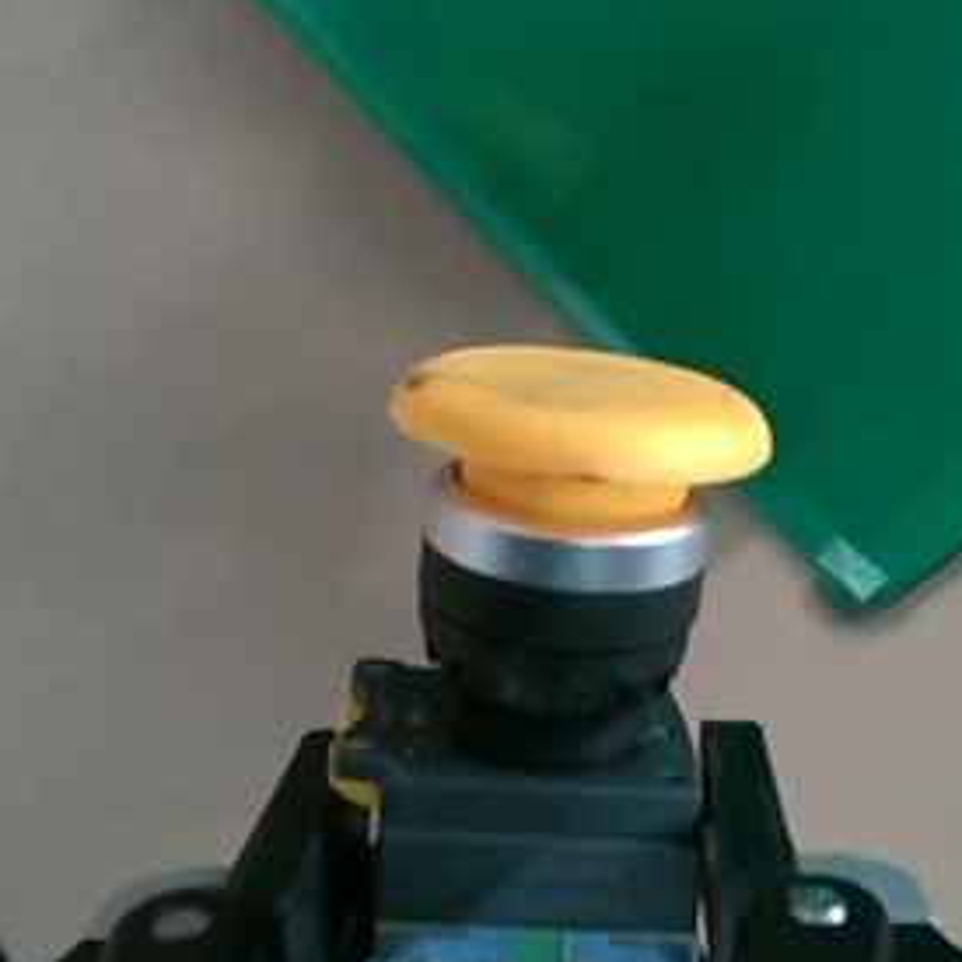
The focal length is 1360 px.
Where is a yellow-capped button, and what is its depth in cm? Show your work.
Position in the image: (564, 439)
Endpoints: (392, 414), (759, 467)
Apparent span = sqrt((759 - 392)^2 + (467 - 414)^2) = 371 px
Real span ≈ 3.6 cm
Depth = focal length * real span / apparent span = 1360 * 3.6 / 371 = 13.2 cm
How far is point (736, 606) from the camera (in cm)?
30.1
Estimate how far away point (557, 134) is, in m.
0.18
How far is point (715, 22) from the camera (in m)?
0.18
